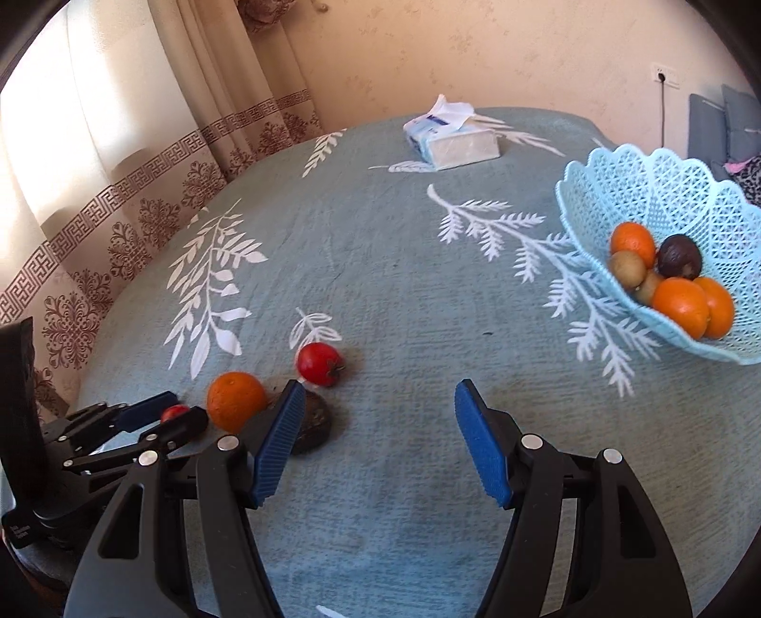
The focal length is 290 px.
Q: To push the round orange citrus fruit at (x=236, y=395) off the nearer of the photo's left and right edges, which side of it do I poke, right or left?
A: Right
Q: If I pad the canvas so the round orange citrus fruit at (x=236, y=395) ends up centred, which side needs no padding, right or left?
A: Right
